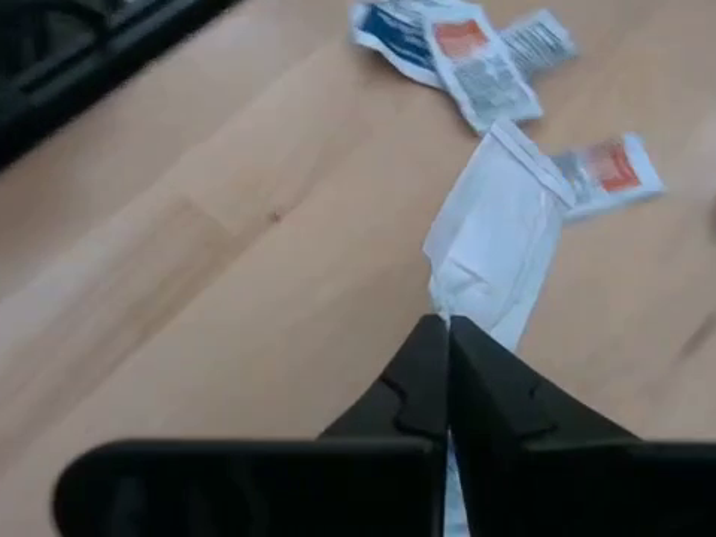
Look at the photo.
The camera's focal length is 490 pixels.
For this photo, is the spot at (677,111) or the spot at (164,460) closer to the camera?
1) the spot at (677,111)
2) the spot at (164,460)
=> 2
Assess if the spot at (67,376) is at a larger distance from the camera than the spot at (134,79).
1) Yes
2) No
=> 2
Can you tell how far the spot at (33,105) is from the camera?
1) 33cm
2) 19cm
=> 2
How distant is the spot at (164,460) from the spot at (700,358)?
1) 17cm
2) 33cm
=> 1
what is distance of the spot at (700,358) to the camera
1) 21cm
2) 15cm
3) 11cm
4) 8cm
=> 2
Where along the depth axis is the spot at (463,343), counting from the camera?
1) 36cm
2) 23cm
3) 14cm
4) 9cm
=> 4
